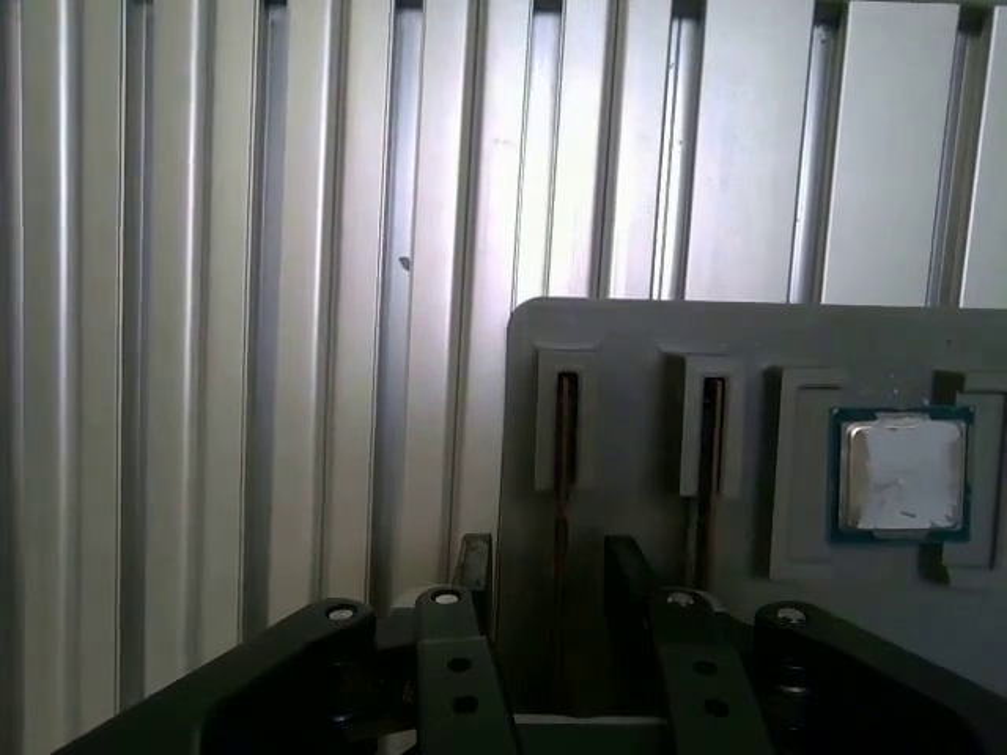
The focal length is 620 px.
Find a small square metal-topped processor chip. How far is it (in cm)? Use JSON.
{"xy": [900, 460], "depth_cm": 15.9}
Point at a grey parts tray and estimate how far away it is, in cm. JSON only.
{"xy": [781, 365], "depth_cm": 16.8}
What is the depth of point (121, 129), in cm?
18.1
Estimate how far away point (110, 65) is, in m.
0.180
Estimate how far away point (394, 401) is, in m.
0.185
